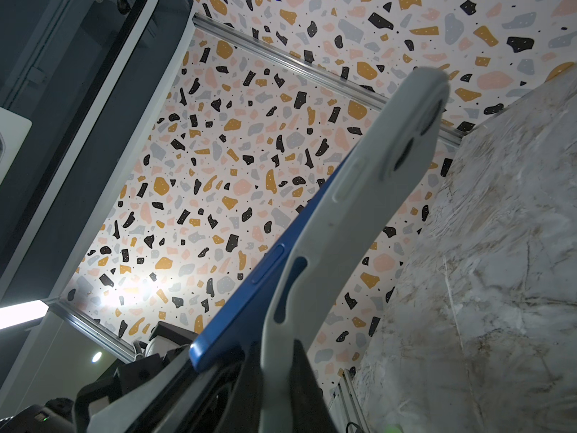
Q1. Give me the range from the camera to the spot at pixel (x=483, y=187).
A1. 20.3 in

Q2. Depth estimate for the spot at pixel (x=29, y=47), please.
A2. 60.3 in

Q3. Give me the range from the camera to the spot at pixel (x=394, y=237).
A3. 30.0 in

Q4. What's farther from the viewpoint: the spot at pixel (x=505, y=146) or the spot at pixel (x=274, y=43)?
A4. the spot at pixel (x=274, y=43)

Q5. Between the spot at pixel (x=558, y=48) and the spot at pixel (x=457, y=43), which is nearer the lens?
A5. the spot at pixel (x=558, y=48)

